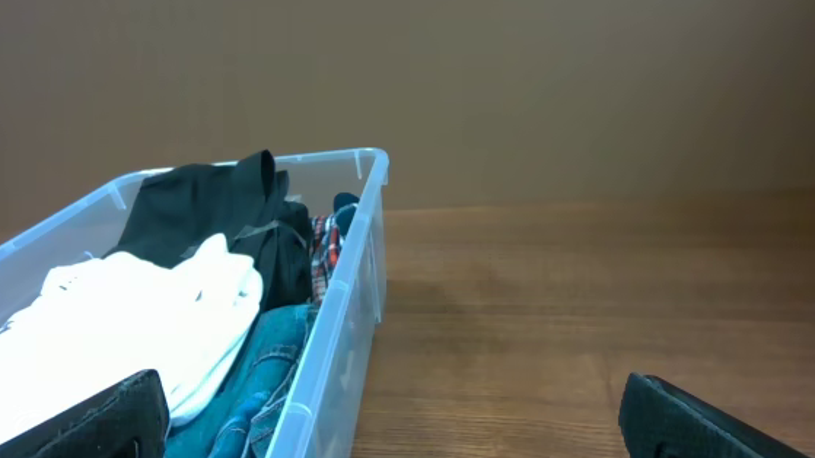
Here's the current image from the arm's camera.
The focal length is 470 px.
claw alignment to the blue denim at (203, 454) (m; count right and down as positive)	-0.089, +0.107
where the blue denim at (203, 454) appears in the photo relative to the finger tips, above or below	below
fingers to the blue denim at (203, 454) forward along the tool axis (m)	0.072
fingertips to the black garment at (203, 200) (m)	0.369
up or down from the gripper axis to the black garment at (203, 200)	down
